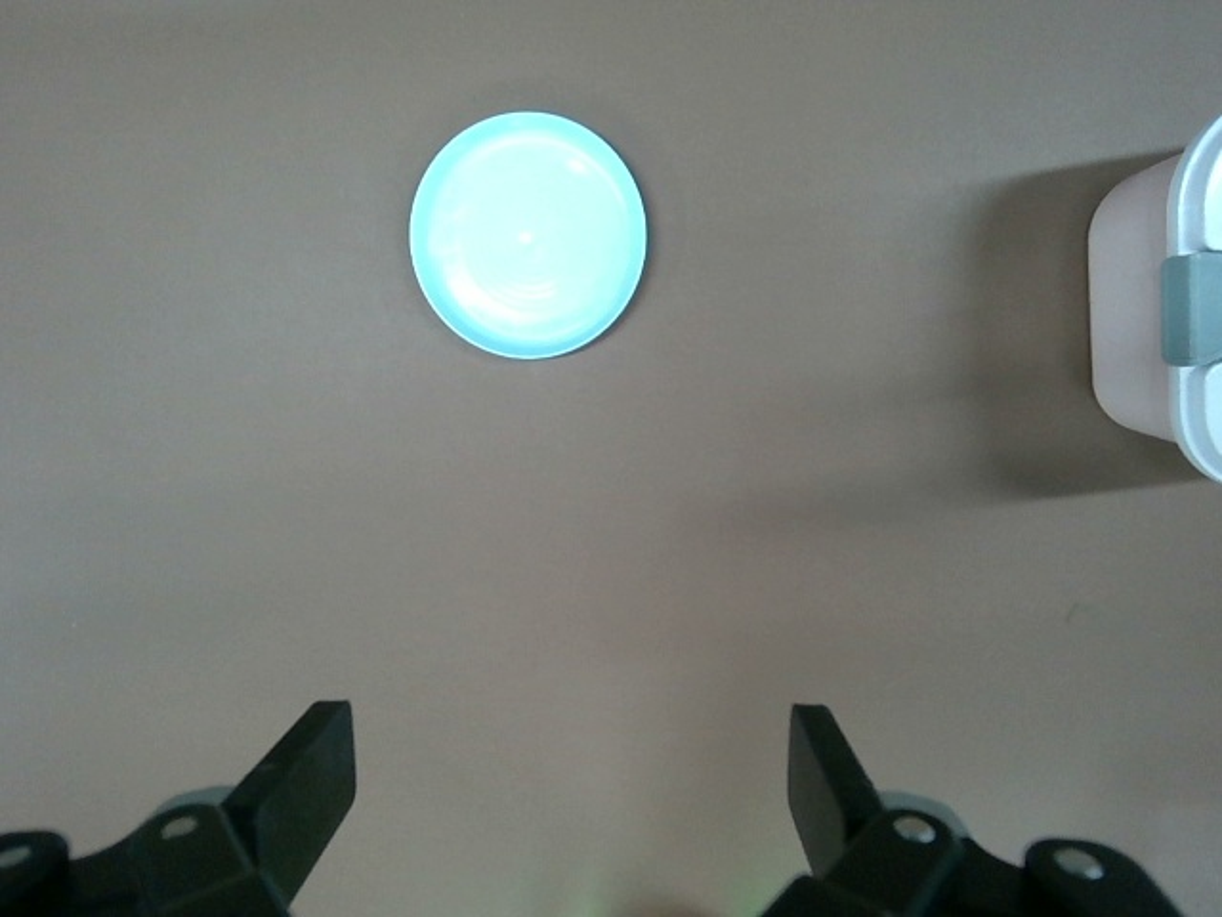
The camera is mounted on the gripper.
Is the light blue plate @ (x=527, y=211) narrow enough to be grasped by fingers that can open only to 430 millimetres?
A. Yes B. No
A

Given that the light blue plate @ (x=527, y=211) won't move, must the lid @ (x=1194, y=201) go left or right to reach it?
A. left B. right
A

